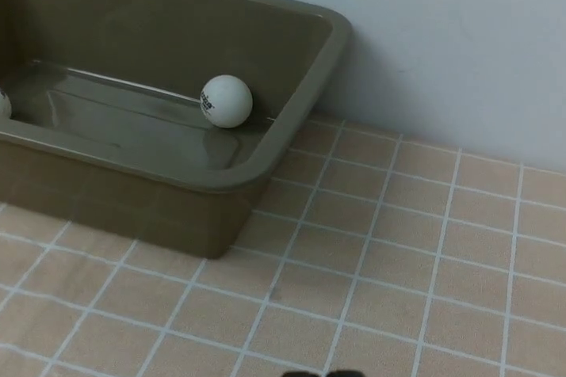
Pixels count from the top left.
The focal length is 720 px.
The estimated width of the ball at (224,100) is 1.6 inches.
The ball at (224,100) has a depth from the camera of 21.6 inches.
